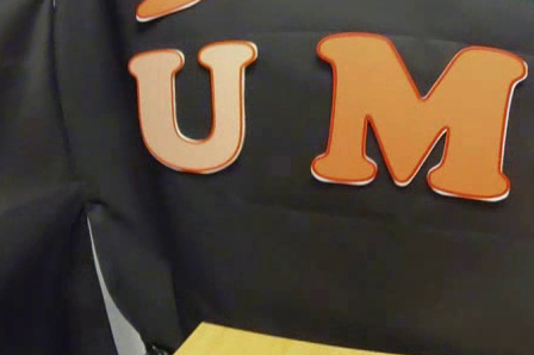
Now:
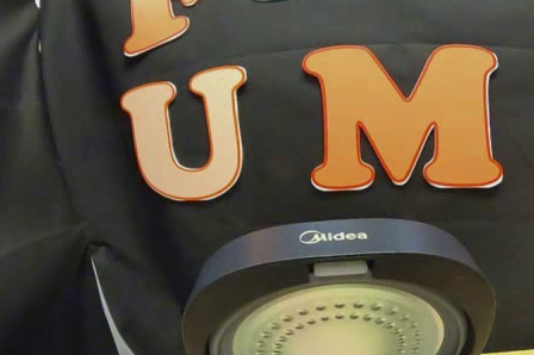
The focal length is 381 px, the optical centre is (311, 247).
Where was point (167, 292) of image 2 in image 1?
[158, 254]
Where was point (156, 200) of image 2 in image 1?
[156, 166]
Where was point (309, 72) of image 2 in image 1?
[323, 56]
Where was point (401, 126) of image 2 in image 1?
[411, 126]
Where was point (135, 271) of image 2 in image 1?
[129, 233]
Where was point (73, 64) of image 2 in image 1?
[85, 23]
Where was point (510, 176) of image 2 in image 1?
[517, 193]
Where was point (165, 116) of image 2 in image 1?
[171, 84]
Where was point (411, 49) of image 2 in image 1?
[436, 46]
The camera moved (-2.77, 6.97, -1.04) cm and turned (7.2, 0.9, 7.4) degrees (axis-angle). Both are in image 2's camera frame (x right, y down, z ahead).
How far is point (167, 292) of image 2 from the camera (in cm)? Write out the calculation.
In image 1: (158, 254)
Lens distortion: too large to triangulate
Depth by eye ≈ 101.5 cm
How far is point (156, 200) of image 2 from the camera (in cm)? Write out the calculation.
In image 1: (156, 166)
Lens distortion: too large to triangulate
Depth by eye ≈ 85.9 cm
